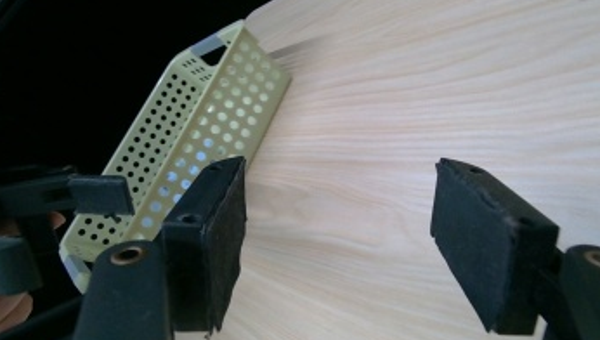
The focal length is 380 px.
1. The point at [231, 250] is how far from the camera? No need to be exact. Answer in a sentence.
From the lens, the point at [231, 250] is about 9 centimetres away.
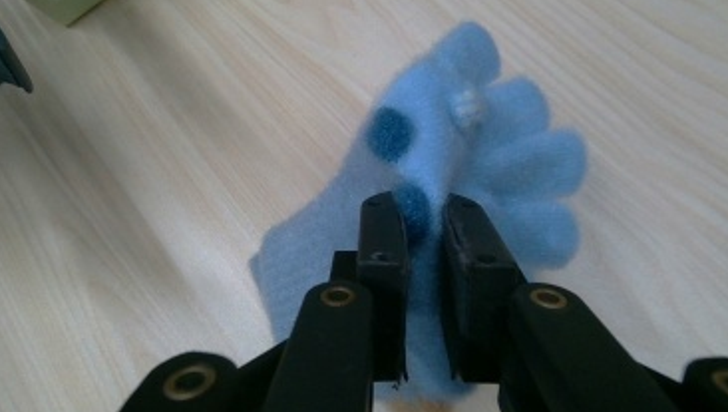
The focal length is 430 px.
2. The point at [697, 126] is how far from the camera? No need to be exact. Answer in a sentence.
From the lens, the point at [697, 126] is about 19 centimetres away.
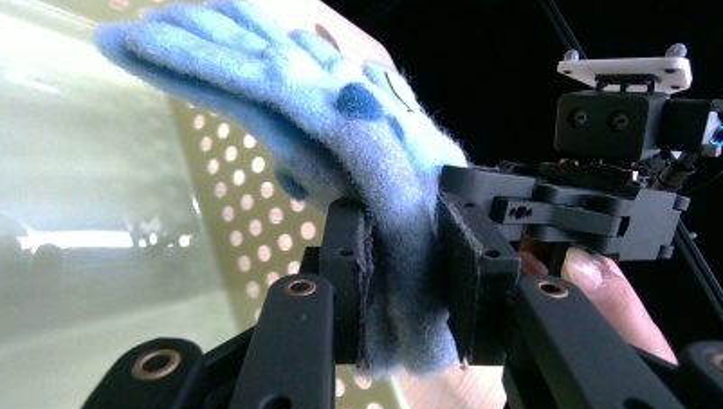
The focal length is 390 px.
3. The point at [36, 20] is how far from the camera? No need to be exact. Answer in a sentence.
From the lens, the point at [36, 20] is about 20 centimetres away.
